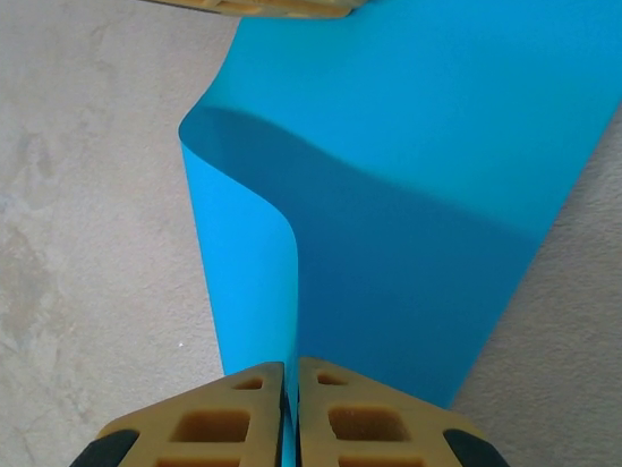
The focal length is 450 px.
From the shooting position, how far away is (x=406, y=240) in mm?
104

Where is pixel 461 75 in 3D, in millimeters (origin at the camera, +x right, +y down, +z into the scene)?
(32, -34, 96)

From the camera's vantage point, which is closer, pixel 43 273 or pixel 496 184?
pixel 496 184

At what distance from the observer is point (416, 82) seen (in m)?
0.10

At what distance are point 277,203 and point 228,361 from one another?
48mm

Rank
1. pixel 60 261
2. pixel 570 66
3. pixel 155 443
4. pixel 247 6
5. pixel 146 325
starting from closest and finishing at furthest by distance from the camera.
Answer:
pixel 155 443
pixel 570 66
pixel 247 6
pixel 146 325
pixel 60 261

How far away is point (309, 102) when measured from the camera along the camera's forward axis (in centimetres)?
11.6

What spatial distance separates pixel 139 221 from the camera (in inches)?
5.86

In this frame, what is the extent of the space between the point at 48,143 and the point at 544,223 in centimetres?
18.1

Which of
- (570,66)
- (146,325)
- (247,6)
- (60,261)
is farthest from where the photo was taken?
(60,261)

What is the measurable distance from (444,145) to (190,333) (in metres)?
0.09

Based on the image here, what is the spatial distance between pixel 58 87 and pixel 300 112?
11.9cm

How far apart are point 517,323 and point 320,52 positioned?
3.11 inches

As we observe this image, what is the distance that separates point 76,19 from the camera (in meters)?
0.17

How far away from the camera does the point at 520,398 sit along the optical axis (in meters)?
0.09

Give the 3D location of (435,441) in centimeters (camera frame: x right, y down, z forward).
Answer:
(1.7, 2.9, 6.3)

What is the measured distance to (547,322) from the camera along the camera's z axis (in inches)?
3.58

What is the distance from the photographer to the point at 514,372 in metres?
0.09

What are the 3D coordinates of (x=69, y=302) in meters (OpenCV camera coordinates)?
(-0.093, 0.026, 0.167)

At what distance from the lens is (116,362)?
0.15 m

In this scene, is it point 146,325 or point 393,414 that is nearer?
point 393,414

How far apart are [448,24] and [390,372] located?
0.08 m

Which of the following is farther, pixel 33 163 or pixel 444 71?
pixel 33 163
